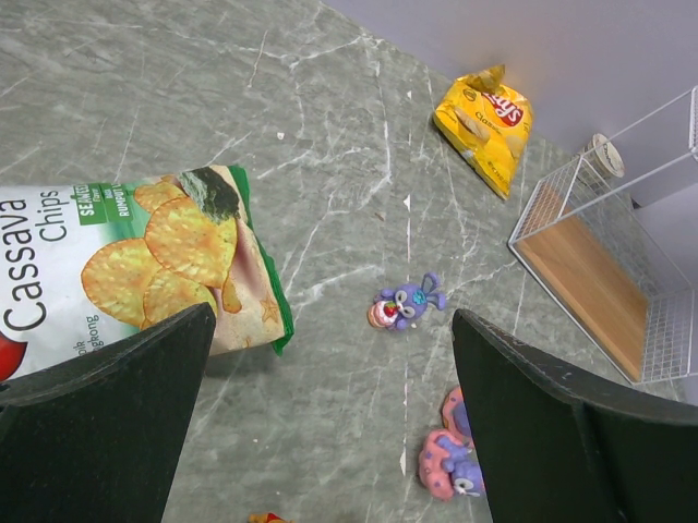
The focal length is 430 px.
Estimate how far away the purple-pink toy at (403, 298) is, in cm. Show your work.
Actual size ~ 3.9 cm
Endpoints: (399, 286), (412, 321)
Size in pixels = sqrt((412 - 399)**2 + (321 - 286)**2) = 37 px
Depth = focal length * actual size / size in pixels = 430 * 3.9 / 37 = 45.3 cm
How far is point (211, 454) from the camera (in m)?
0.325
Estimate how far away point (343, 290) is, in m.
0.443
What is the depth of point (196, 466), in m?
0.317
